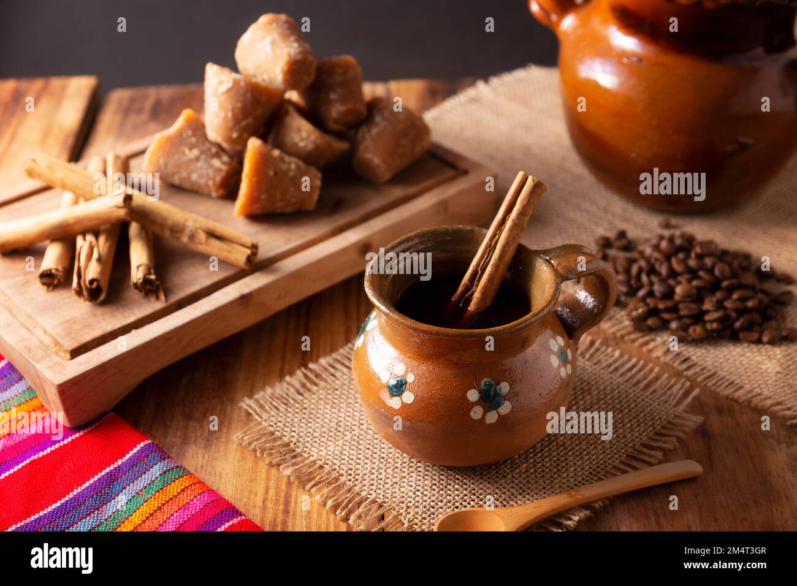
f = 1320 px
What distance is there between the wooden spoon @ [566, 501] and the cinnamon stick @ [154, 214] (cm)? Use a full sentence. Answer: The real-world distance between the wooden spoon @ [566, 501] and the cinnamon stick @ [154, 214] is approximately 24.5 cm.
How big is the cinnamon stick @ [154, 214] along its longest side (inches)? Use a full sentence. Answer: Physically, the cinnamon stick @ [154, 214] is about 4.7 in in length.
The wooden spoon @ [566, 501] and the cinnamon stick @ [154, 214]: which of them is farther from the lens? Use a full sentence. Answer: Depth comparison of the wooden spoon @ [566, 501] and the cinnamon stick @ [154, 214]: the farther is the cinnamon stick.
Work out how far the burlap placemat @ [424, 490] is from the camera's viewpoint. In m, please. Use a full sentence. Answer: The burlap placemat @ [424, 490] sits 0.558 m from the camera.
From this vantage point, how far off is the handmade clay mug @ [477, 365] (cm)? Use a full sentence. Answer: From the viewpoint of this photo, the handmade clay mug @ [477, 365] is 52.9 cm away.
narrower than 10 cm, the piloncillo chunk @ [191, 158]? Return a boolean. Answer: True
